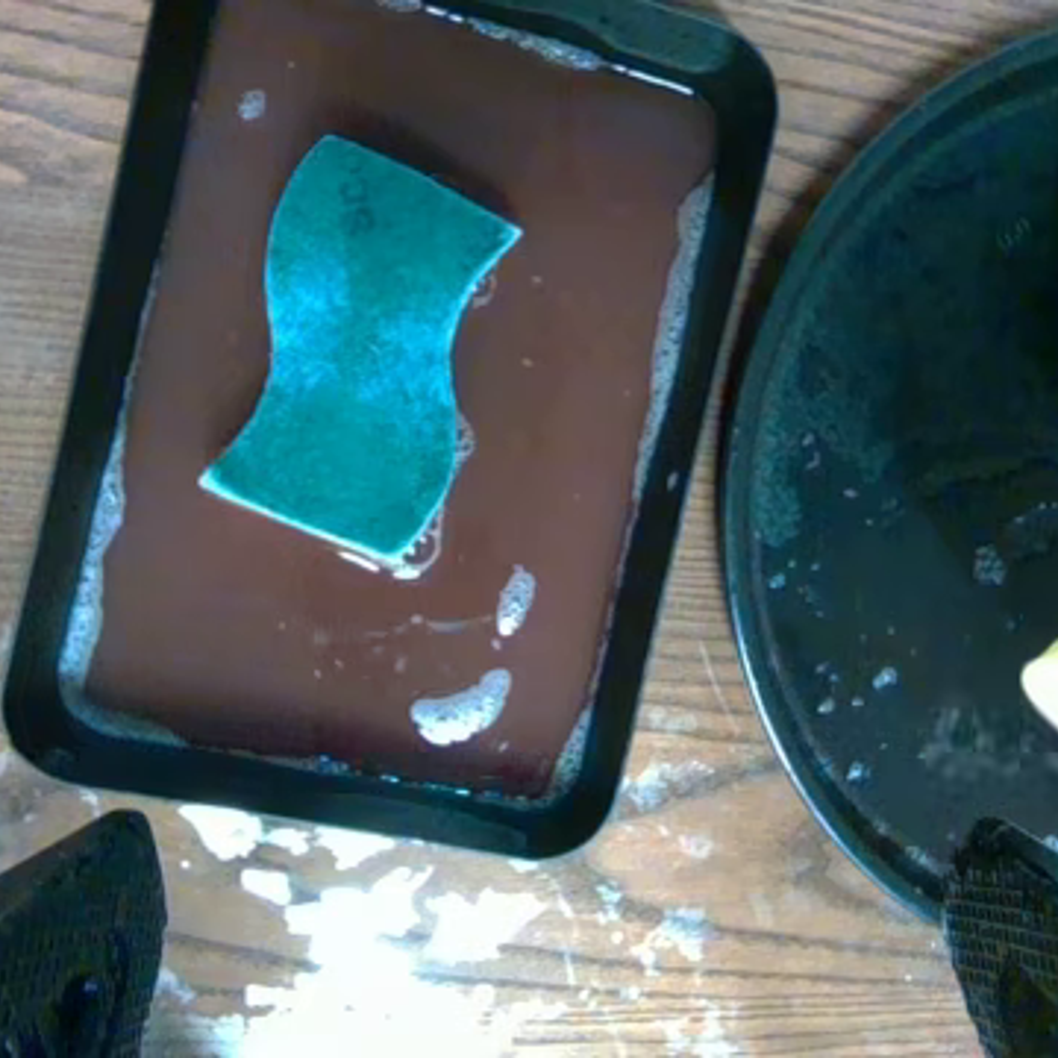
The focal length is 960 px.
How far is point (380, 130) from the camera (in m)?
0.311
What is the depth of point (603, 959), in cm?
35.3
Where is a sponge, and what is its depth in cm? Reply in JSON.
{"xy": [362, 351], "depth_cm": 30.2}
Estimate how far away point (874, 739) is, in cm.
35.7
